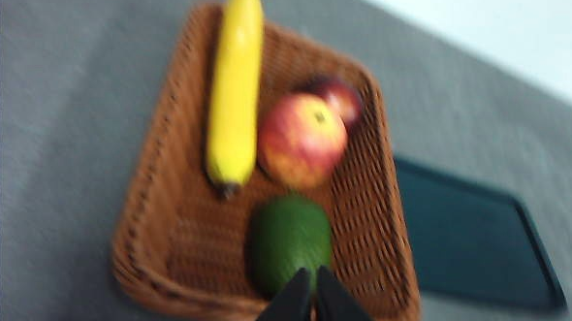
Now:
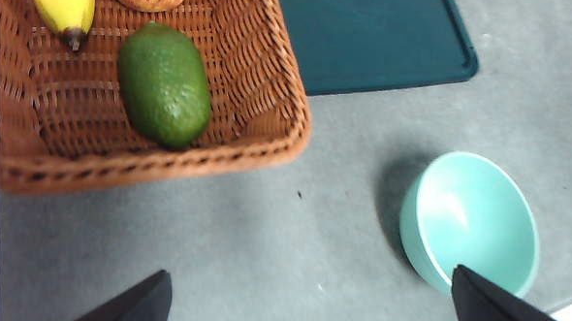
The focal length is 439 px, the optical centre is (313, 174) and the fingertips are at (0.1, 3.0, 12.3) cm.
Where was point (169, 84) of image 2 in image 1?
[302, 240]
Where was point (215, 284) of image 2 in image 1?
out of view
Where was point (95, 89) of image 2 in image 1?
[225, 237]
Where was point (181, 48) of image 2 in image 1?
[318, 214]
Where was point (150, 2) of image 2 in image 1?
[294, 179]
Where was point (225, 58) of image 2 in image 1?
[338, 239]
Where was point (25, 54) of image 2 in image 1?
[180, 194]
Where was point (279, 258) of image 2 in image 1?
out of view
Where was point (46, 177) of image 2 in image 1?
[177, 300]
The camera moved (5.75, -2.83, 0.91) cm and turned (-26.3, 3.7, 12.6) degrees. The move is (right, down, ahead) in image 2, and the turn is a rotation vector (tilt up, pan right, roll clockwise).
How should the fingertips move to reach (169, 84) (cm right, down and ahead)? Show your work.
Same point in image 1: (302, 240)
Lens distortion: small
Corrected for the turn = (302, 240) rotated by (26.3, -3.7, -12.6) degrees = (265, 39)
Disparity in x = 265 - 169 = 96 px
Pixels from centre = 265 - 313 = -48 px
Depth = (focal length * move right - pixels from centre * move ahead) / disparity = (439 * 5.75 - (-48) * 0.91) / 96 = (2524.25 - (-43.68)) / 96 = 2567.93 / 96 = 26.7 cm
Right of the camera = (x - centre x) * depth / focal length = (169 - 313) * 26.7 / 439 = -8.8 cm
Down from the camera = (y - centre y) * depth / focal length = (84 - 174) * 26.7 / 439 = -5.5 cm
Offset = (right, down, depth) - fingertips = (-8.8, -5.5, 26.7) - (0.1, 3.0, 12.3) = (-8.9, -8.5, 14.4) cm
Between the fingers? no
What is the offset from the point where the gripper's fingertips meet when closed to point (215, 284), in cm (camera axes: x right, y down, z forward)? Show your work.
Same point in image 1: out of view, so can't triangulate
Depth by eye ≈ 30.1 cm
Right of the camera = (x - centre x) * depth / focal length = (215 - 313) * 30.1 / 439 = -6.7 cm
Down from the camera = (y - centre y) * depth / focal length = (284 - 174) * 30.1 / 439 = 7.5 cm
Offset = (right, down, depth) - fingertips = (-6.7, 7.5, 30.1) - (0.1, 3.0, 12.3) = (-6.8, 4.5, 17.8) cm
Between the fingers? no
